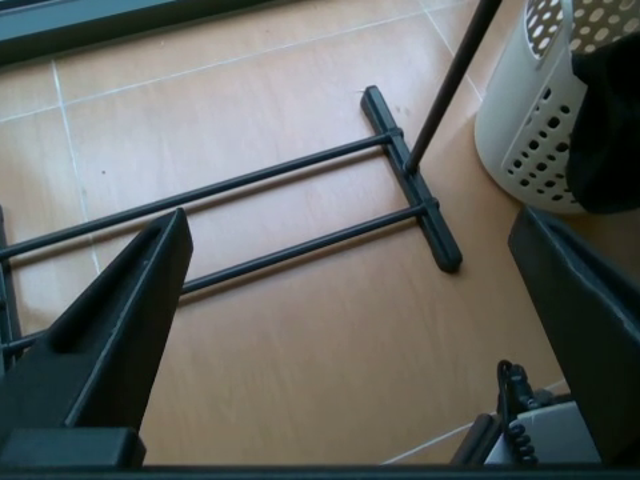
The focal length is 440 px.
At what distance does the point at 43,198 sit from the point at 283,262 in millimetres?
443

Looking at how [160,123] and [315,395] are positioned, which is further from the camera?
[160,123]

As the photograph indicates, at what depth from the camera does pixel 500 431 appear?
473 mm

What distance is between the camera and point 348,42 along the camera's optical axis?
93.4 cm

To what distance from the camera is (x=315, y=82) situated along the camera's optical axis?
0.89 meters

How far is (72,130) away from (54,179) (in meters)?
0.11

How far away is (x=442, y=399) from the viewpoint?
0.69m

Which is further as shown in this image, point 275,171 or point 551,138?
point 275,171

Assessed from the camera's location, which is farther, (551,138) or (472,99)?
(472,99)

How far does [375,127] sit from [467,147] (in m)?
0.19

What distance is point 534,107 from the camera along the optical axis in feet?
2.04

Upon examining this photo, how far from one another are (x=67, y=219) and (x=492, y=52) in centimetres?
92.2

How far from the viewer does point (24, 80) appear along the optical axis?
0.85 metres

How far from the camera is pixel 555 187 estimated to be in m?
0.72

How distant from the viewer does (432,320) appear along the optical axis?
29.05 inches

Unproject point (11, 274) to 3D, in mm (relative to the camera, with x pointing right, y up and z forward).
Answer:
(-517, -57, 724)

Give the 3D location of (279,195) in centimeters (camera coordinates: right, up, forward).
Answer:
(-7.6, 8.3, 80.2)

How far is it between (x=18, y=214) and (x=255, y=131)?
0.44 metres

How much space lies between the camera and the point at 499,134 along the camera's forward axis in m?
0.74

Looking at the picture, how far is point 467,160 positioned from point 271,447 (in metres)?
0.62

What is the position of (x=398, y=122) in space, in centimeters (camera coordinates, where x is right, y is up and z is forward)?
(15.4, 23.7, 87.1)
